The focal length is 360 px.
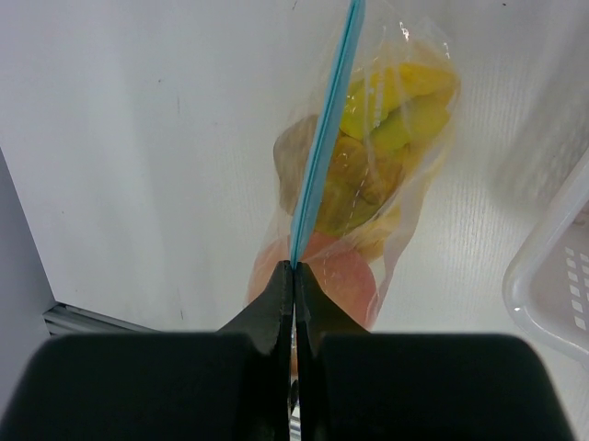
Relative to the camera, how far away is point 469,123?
27.2cm

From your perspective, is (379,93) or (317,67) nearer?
(379,93)

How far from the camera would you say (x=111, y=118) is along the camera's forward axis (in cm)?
41.0

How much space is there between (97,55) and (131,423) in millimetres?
456

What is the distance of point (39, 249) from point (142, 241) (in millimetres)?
238

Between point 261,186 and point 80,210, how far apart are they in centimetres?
29.5

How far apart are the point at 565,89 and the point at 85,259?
594 mm

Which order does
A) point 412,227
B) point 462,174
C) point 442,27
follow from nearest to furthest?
point 442,27
point 462,174
point 412,227

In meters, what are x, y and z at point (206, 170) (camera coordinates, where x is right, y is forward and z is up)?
(-0.098, 0.385, 0.058)

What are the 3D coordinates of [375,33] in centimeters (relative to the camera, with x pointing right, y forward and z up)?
(5.8, 26.8, 14.3)

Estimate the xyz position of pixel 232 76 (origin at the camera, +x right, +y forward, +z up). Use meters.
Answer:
(-0.061, 0.333, 0.137)

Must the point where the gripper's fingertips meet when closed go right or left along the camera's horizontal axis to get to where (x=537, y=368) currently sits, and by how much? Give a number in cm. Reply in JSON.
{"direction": "right", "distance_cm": 2.4}

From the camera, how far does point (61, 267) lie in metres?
0.565

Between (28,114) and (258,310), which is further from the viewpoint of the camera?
(28,114)

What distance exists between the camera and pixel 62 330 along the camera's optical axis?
0.631m

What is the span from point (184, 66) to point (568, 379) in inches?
18.04

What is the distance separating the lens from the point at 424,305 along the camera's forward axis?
344 mm

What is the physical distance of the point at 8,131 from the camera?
1.614 feet

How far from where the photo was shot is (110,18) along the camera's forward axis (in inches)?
14.23

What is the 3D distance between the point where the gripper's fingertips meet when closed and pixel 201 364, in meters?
0.117

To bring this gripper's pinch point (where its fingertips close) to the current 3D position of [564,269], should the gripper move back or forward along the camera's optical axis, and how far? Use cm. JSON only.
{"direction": "forward", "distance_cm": 9.1}

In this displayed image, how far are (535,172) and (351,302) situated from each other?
19.0 centimetres

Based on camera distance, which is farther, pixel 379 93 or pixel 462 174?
pixel 462 174

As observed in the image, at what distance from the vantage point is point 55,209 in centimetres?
51.4

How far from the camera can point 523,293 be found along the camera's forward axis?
0.666 ft

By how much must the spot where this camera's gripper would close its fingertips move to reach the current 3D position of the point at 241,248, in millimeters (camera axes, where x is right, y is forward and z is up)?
(-62, 257, -8)

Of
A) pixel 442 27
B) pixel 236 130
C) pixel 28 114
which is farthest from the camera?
pixel 28 114
